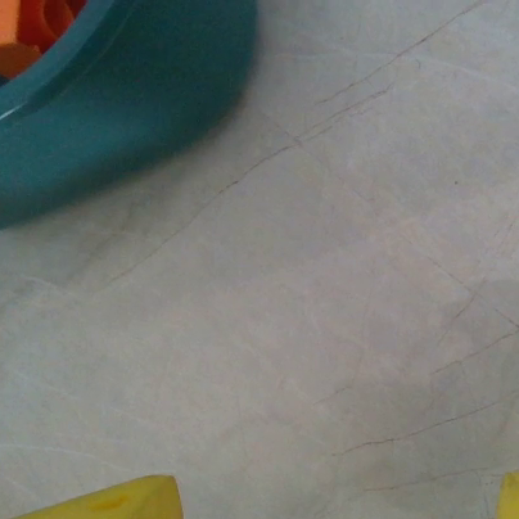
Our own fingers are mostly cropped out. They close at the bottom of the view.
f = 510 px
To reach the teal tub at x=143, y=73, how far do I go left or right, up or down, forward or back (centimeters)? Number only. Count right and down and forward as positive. (-4.4, -7.0, 5.7)
